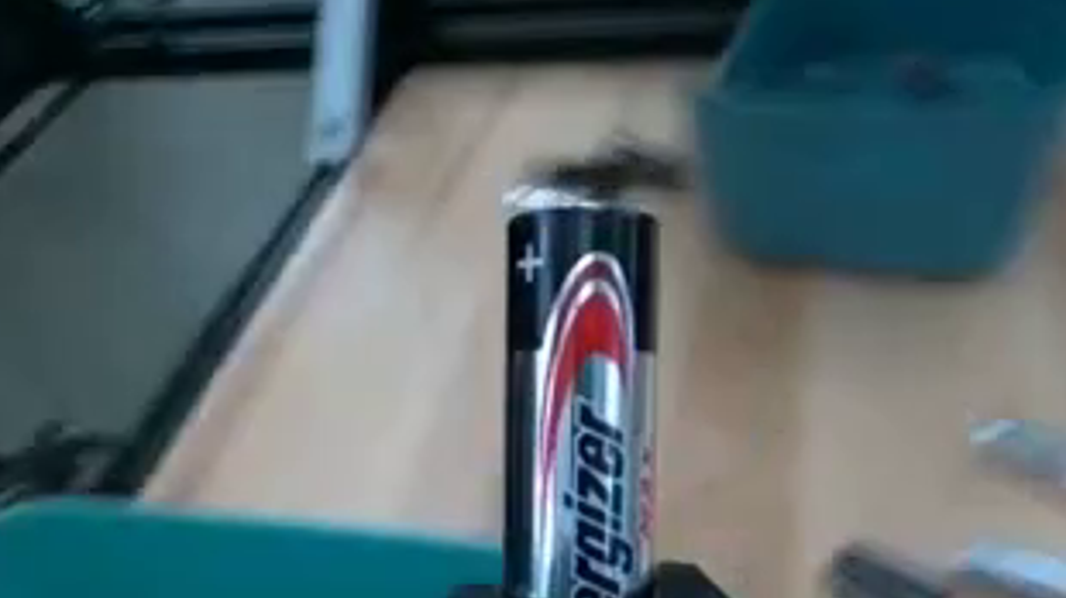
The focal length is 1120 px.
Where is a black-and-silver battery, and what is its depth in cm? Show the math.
Location: (572, 403)
Edge pixels: (507, 466), (652, 468)
Span in the image = √((652 - 507)² + (468 - 466)²) = 145 px
Real span ≈ 1.4 cm
Distance from the camera = focal length · real span / span in the image = 1120 · 1.4 / 145 = 10.8 cm
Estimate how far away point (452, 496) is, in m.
0.389
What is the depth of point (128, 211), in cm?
58.7
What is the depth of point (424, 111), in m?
0.620
